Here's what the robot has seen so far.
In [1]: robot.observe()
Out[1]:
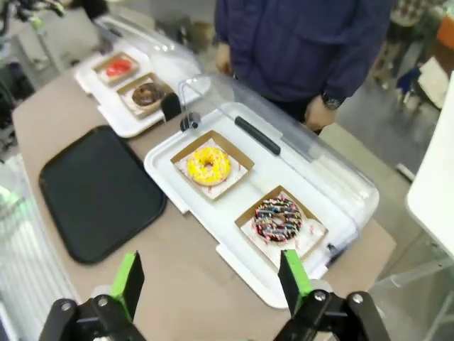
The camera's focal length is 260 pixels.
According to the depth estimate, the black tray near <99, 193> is 0.553 m from the camera.
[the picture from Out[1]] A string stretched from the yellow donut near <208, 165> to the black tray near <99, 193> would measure 0.268 m.
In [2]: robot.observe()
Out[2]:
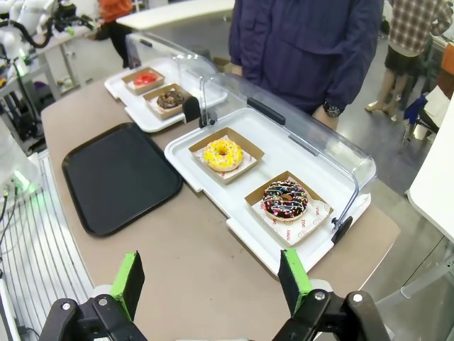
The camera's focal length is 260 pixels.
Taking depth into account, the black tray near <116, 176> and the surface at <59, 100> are 0.610 m apart.
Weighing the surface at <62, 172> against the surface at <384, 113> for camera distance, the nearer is the surface at <62, 172>.
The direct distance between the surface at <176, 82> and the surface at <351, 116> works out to 1.937 m.
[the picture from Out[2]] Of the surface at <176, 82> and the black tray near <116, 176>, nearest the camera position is the black tray near <116, 176>.
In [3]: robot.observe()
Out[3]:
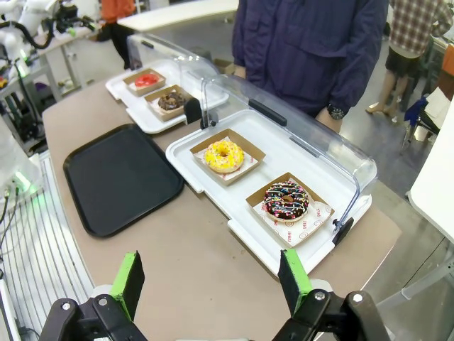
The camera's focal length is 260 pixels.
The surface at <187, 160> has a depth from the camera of 0.637 m.
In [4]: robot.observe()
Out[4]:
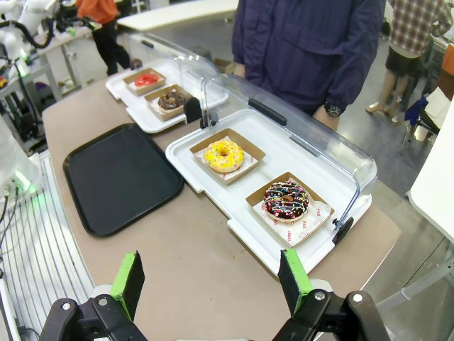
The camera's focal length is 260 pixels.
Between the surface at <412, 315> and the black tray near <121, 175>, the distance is 1.599 m.
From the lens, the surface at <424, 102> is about 1.665 m away.
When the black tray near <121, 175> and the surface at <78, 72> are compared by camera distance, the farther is the surface at <78, 72>.
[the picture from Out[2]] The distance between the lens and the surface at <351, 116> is 2.239 m.
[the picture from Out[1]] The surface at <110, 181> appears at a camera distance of 0.568 m.
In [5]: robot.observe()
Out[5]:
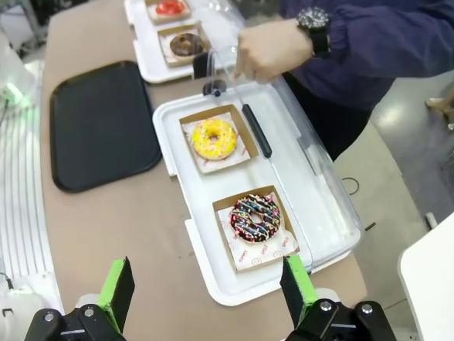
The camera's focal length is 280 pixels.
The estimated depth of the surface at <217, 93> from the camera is 0.611 m.
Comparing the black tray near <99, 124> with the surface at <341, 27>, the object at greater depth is the black tray near <99, 124>.
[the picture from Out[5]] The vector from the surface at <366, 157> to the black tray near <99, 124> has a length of 1.605 m.
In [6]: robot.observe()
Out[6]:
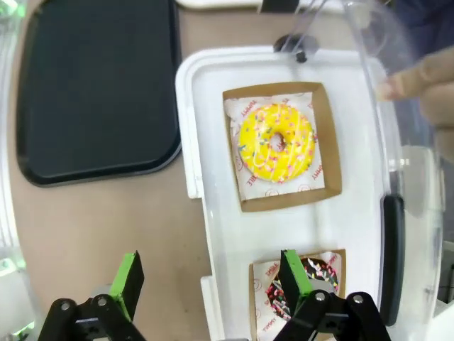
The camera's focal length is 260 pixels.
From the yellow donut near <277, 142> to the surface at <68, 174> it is 0.281 m.
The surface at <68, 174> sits 0.306 m from the camera.
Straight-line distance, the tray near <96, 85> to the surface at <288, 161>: 0.275 m.
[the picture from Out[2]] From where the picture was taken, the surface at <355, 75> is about 0.647 m away.
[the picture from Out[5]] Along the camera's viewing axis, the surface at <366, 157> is 1.663 m out.
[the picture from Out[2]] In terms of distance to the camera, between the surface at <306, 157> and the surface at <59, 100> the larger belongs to the surface at <59, 100>.
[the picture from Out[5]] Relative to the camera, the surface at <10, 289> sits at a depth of 0.515 m.
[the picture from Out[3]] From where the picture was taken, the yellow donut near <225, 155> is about 0.621 m away.
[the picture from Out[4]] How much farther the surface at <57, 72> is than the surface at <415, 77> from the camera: 1.234 m.
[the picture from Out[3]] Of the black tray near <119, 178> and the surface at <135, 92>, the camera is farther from the surface at <135, 92>.
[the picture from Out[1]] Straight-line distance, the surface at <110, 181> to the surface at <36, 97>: 0.588 m.
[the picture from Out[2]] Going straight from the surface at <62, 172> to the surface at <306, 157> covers 0.663 m.
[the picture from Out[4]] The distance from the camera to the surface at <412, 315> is 1.026 m.
